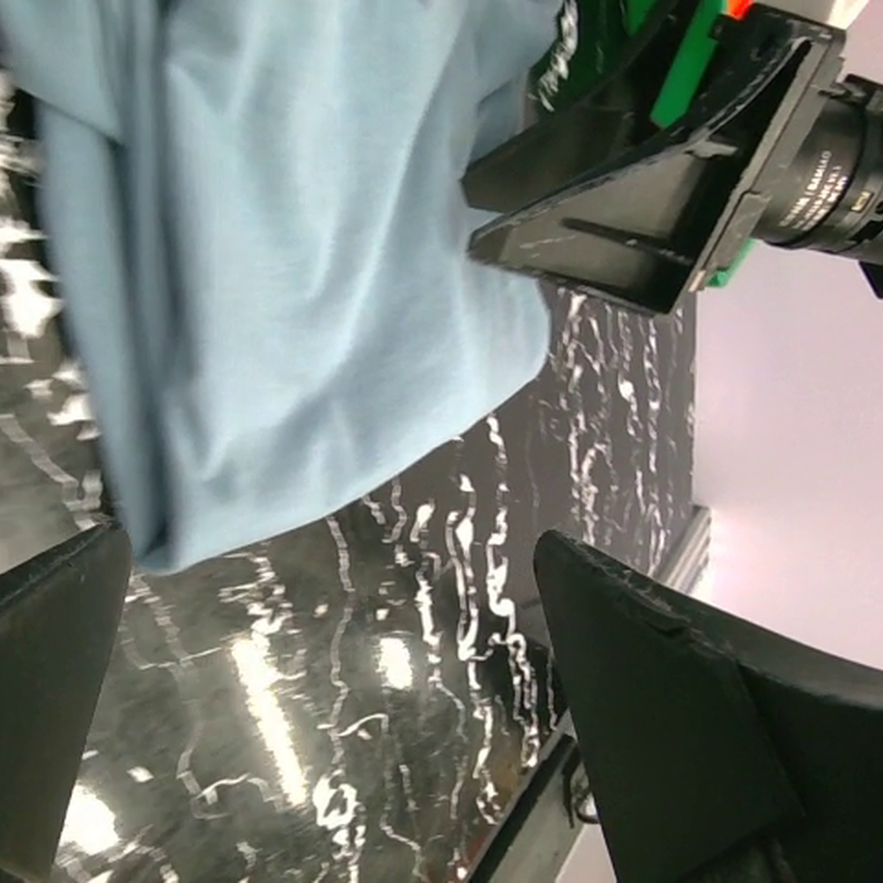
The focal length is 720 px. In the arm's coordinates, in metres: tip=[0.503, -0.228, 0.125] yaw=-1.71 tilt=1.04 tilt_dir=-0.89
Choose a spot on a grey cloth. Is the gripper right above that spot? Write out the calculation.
Grey cloth: at (289, 330)
Going straight down, the gripper lands at: (61, 466)
Error right in the image ≈ 0.068 m
Error up in the image ≈ 0.041 m
Image right, in the arm's axes = (cos(yaw), sin(yaw)) = (cos(-1.71), sin(-1.71)) = (-0.139, -0.990)
Image up, in the arm's axes = (-sin(yaw), cos(yaw)) = (0.990, -0.139)
Move = error right * image right + error up * image up = 0.068 * (-0.139, -0.990) + 0.041 * (0.990, -0.139) = (0.031, -0.073) m
New position = tip + move = (0.503, -0.228) + (0.031, -0.073) = (0.534, -0.301) m
Length of the move = sqrt(0.031^2 + (-0.073)^2) = 0.079 m
Lined up (within 0.02 m)? 0.079 >= 0.02, so no
